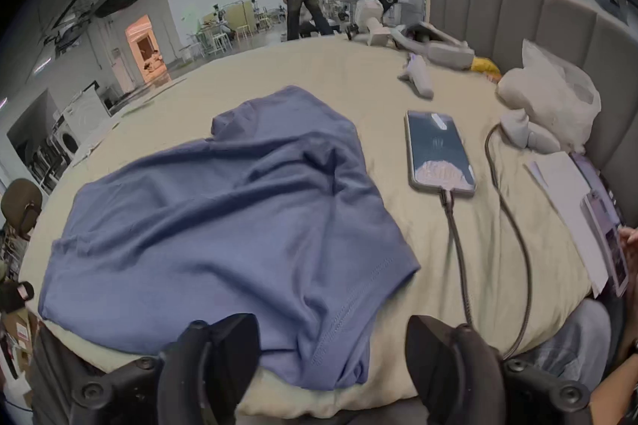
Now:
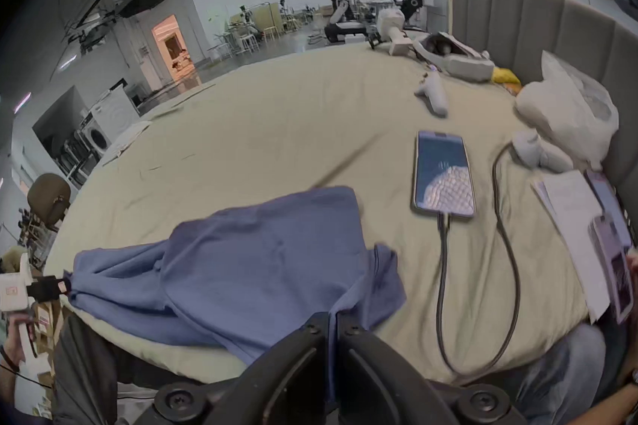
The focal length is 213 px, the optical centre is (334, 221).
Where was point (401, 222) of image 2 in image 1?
[404, 199]
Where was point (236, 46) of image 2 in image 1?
[208, 46]
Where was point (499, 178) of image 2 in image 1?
[493, 157]
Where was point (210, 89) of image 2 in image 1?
[182, 83]
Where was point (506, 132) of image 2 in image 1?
[492, 115]
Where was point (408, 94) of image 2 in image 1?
[392, 78]
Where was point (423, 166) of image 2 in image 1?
[417, 144]
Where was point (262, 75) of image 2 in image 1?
[237, 65]
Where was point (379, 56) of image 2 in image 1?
[358, 45]
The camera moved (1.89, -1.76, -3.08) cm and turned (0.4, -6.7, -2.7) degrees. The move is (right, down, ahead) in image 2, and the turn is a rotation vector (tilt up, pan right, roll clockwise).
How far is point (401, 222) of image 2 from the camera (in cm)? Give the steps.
Same point in image 1: (404, 199)
Lens distortion: small
With the camera's turn undone = (404, 199) rotated by (-0.4, 6.7, 2.7) degrees = (434, 204)
Disparity in x = 434 − 401 = 33 px
Pixels from centre = 434 − 334 = 100 px
Depth = (focal length × move right − pixels from centre × move ahead) / disparity = (213 × 1.89 − 100 × (-3.08)) / 33 = (402.57 − (-308)) / 33 = 710.57 / 33 = 21.5 cm
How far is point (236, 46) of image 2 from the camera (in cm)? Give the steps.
Same point in image 1: (208, 46)
Lens distortion: too large to triangulate
Depth by eye ≈ 406.2 cm
